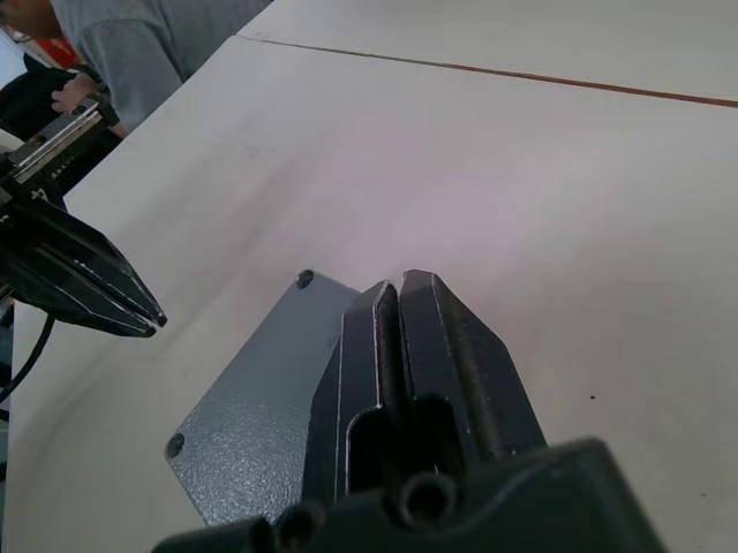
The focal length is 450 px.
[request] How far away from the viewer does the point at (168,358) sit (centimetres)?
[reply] Estimated at 20.7 centimetres.
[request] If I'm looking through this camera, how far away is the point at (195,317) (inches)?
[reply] The camera is 8.7 inches from the point at (195,317).
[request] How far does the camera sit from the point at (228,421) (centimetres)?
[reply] Looks like 11.8 centimetres.
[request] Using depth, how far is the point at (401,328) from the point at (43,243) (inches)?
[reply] They're about 6.0 inches apart.
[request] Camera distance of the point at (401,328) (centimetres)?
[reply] That's 8.0 centimetres.
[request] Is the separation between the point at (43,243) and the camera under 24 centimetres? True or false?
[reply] True.
